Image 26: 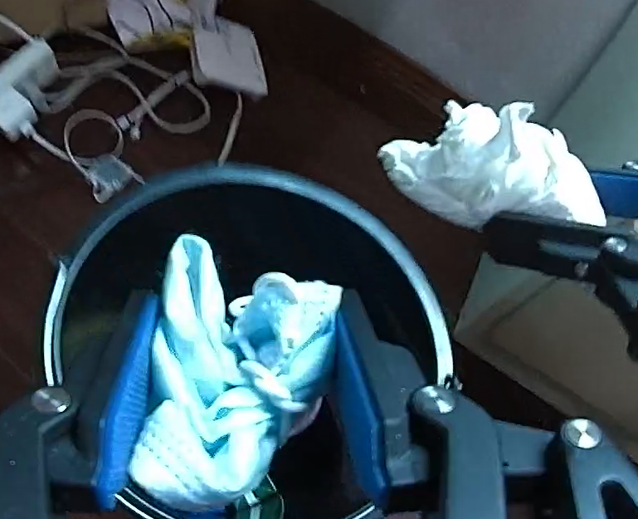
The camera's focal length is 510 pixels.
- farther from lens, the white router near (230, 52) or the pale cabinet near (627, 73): the white router
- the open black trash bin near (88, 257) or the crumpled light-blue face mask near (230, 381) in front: the crumpled light-blue face mask
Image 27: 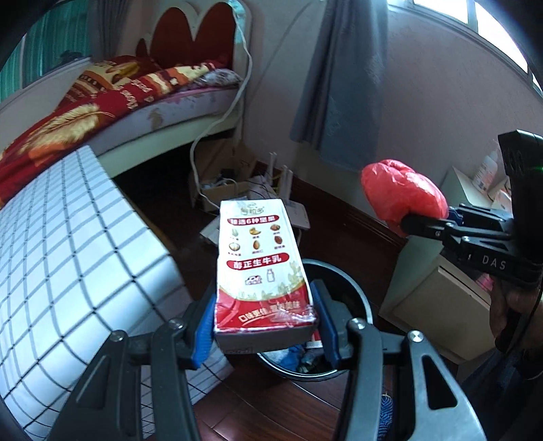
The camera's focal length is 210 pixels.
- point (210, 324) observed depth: 87 mm
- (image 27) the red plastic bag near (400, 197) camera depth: 137 mm
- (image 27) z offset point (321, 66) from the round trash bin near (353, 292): 82 mm
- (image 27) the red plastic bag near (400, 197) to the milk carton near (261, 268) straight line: 121 mm
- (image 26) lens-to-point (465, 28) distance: 688 mm
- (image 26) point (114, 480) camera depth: 73 mm
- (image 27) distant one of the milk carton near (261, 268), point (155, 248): point (155, 248)
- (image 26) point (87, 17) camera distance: 636 mm
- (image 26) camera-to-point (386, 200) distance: 701 mm
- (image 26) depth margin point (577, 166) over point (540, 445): 85 mm
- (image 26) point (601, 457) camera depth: 69 mm
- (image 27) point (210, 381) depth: 301 mm
